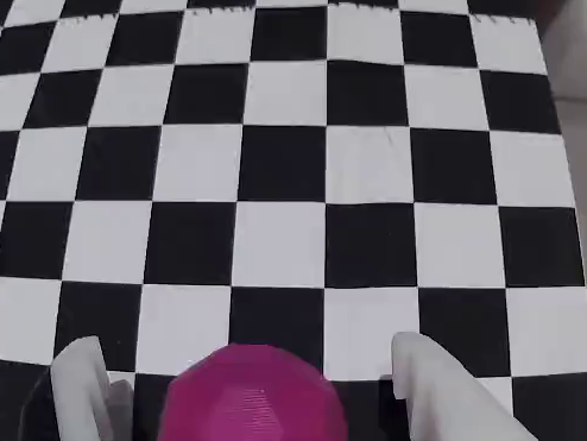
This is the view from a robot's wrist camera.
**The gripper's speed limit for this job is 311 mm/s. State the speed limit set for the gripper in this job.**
The gripper's speed limit is 311 mm/s.

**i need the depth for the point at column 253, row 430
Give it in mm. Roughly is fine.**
96 mm

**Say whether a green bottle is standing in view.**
No, there isn't one.

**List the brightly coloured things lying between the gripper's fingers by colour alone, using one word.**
Magenta

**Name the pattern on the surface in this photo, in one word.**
Checkered

